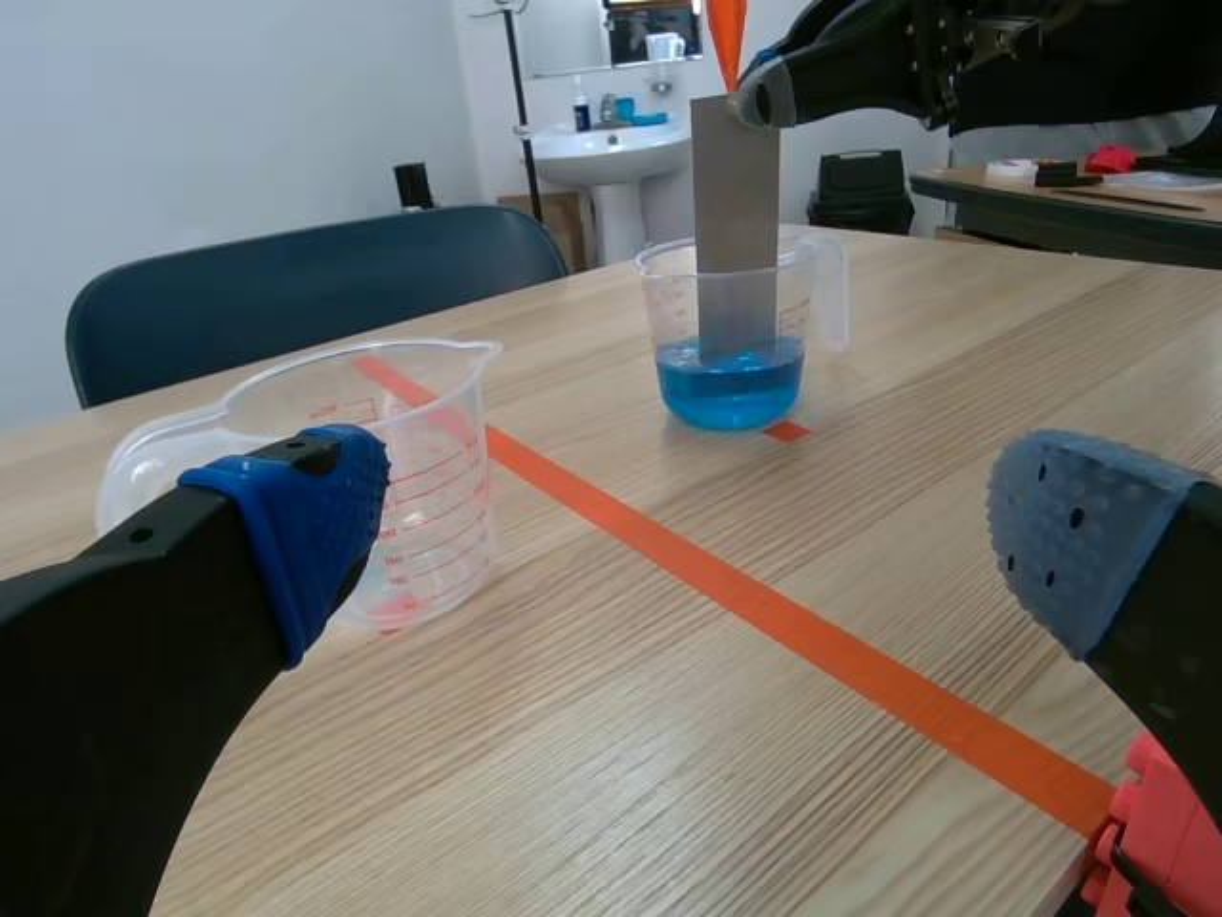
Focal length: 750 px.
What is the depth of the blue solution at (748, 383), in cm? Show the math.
Real size ~ 7.3 cm
Edges: (661, 383), (800, 383)
Size in the image = 800 - 661 = 139 px
Depth = focal length * real size / size in the image = 750 * 7.3 / 139 = 39.4 cm
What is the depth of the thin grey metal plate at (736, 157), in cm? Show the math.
Real size ~ 10.7 cm
Edges: (736, 117), (736, 352)
Size in the image = 352 - 117 = 235 px
Depth = focal length * real size / size in the image = 750 * 10.7 / 235 = 34.1 cm
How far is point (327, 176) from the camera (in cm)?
215.2
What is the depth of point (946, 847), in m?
0.18
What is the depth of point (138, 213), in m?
1.90
